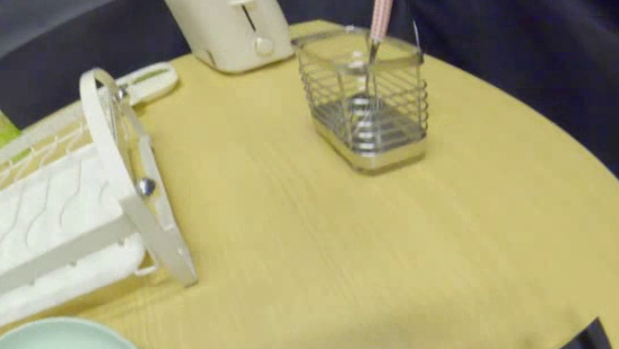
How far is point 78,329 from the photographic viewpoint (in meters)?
0.167

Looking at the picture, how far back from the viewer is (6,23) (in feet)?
1.712

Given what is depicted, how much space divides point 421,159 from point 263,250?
167 millimetres

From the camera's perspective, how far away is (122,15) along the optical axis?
2.128ft

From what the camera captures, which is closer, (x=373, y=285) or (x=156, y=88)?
(x=373, y=285)

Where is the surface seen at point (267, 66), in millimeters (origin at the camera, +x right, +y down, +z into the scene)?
(-50, -197, 553)

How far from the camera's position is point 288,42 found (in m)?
0.497

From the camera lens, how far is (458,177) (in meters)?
0.287

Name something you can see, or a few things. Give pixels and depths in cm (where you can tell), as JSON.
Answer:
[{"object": "wire basket", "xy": [364, 102]}, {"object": "table", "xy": [392, 305], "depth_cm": 19.4}, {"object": "rack", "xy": [19, 237], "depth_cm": 27.6}, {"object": "toaster", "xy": [228, 20], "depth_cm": 44.7}]

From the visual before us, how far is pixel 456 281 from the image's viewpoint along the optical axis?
0.204 meters

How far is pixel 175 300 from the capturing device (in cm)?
20.7

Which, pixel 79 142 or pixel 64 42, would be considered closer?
pixel 79 142

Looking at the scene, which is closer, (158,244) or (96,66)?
(158,244)

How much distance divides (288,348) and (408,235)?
117mm

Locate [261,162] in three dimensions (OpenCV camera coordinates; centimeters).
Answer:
(-4.3, -1.3, 33.3)

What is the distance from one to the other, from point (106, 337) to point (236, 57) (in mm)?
445

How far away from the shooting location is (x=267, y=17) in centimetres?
45.2

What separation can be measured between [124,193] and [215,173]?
0.170m
